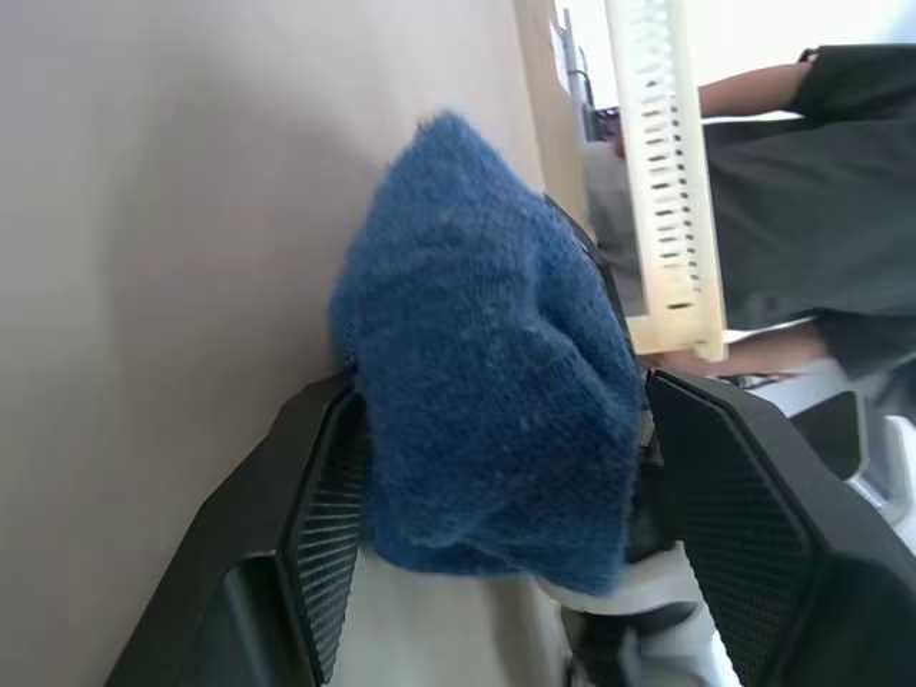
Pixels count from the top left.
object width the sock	43 mm
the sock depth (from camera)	79 mm
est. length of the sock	78 mm
